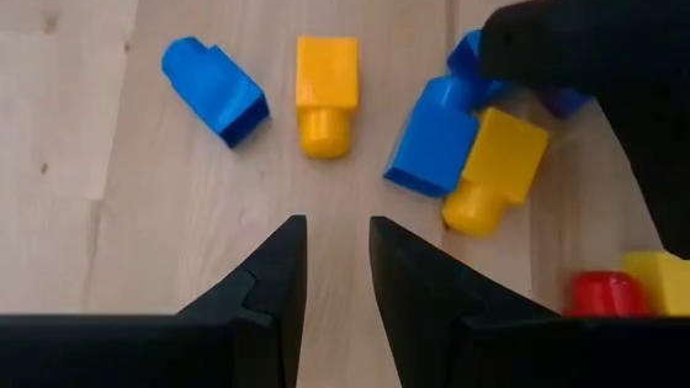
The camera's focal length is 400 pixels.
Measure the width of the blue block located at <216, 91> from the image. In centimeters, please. About 3 centimeters.
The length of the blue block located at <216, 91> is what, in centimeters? About 6 centimeters.
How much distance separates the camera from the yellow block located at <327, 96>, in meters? About 0.20 meters.
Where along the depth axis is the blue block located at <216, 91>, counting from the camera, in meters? About 0.20 meters.
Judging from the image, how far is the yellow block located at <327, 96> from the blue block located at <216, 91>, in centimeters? About 6 centimeters.
